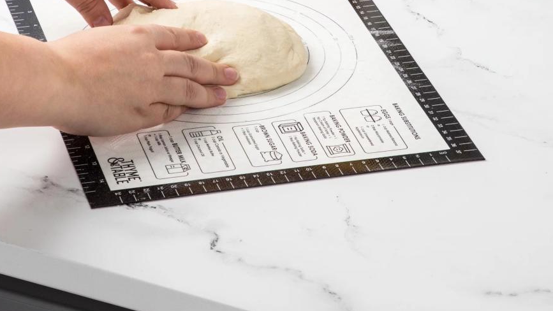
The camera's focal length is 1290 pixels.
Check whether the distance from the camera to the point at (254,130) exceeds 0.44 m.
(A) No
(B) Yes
B
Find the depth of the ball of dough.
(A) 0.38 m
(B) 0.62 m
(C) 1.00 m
C
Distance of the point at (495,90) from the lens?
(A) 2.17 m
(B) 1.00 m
B
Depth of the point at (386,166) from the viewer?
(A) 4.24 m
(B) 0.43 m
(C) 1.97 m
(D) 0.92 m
D
